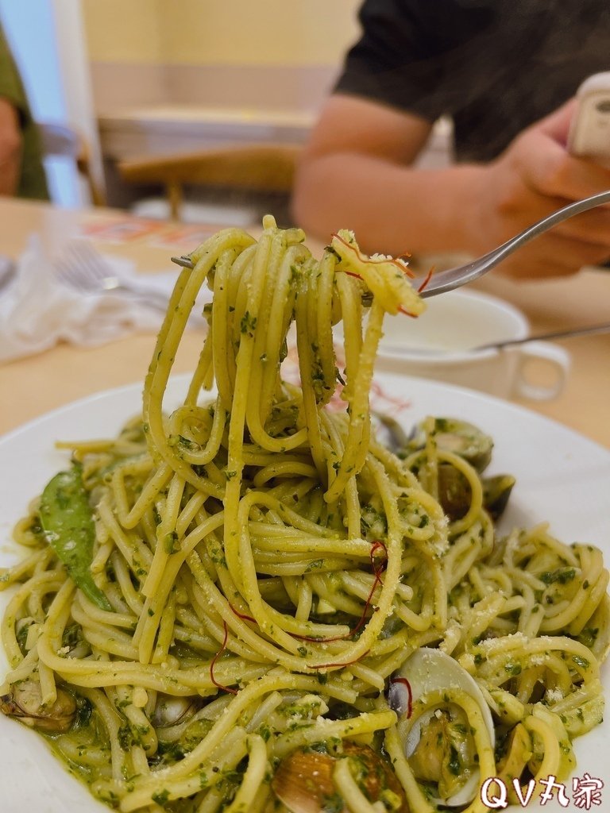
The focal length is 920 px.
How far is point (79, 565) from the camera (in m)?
0.25
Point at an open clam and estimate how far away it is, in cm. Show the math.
Pixel: (438, 725)
Opposite edges: (420, 649), (458, 807)
Apparent size = sqrt((458 - 420)^2 + (807 - 649)^2) = 163 px
True size: about 4.0 cm
Depth = focal length * true size / apparent size = 920 * 4.0 / 163 = 22.6 cm
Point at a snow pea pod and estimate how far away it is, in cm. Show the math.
Pixel: (71, 529)
Opposite edges: (57, 474), (102, 609)
Apparent size = sqrt((102 - 57)^2 + (609 - 474)^2) = 142 px
True size: about 4.0 cm
Depth = focal length * true size / apparent size = 920 * 4.0 / 142 = 25.9 cm
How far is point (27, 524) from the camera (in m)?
0.26
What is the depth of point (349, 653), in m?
0.23
